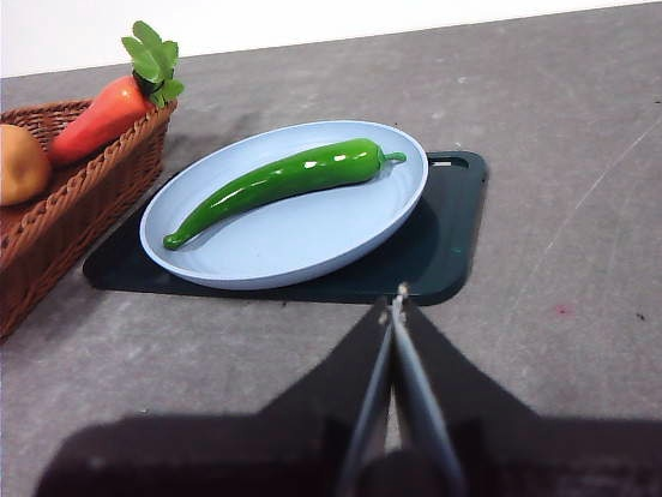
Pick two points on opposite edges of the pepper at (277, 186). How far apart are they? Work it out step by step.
Physical span ≈ 14.4 cm
Edges: (185, 219), (381, 150)
Span in pixels = √((381 − 185)² + (219 − 150)²) = 208 px
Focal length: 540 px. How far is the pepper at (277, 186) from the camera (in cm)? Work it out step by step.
Depth = focal length × physical span / span in pixels = 540 × 14.4 / 208 = 37.4 cm
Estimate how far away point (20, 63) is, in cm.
83.8
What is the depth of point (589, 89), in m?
0.485
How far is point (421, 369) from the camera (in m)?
0.093
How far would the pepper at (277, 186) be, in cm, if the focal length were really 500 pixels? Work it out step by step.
Depth = focal length × physical span / span in pixels = 500 × 14.4 / 208 = 34.6 cm
